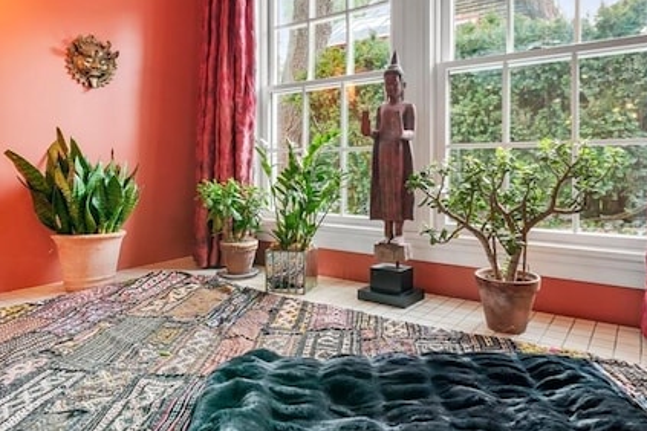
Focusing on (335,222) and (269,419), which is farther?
(335,222)

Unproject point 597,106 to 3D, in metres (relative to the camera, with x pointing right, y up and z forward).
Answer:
(1.21, 0.48, 1.92)

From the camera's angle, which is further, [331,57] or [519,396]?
[331,57]

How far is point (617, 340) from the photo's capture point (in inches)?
67.3

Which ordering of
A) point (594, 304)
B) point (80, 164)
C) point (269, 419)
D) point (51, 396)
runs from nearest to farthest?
point (269, 419)
point (51, 396)
point (594, 304)
point (80, 164)

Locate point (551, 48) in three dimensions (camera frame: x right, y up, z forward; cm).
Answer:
(105, 77, 199)

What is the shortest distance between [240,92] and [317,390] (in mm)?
2311

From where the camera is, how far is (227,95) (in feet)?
9.89

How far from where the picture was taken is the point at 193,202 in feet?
11.1

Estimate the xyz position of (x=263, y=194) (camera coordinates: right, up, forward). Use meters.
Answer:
(-0.34, 0.13, 2.75)

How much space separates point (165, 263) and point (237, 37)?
1.57 metres

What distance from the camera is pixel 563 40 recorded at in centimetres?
198

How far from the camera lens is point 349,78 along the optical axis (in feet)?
8.88

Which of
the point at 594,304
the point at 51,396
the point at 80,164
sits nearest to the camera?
the point at 51,396

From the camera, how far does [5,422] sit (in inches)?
40.9

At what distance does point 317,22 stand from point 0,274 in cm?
227

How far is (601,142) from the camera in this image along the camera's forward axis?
190cm

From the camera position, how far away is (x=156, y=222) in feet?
10.5

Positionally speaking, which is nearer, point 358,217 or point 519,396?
point 519,396

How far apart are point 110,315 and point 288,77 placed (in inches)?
76.1

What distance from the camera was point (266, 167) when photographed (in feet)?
8.72

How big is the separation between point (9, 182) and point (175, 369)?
1.91 metres

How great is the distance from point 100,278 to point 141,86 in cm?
128
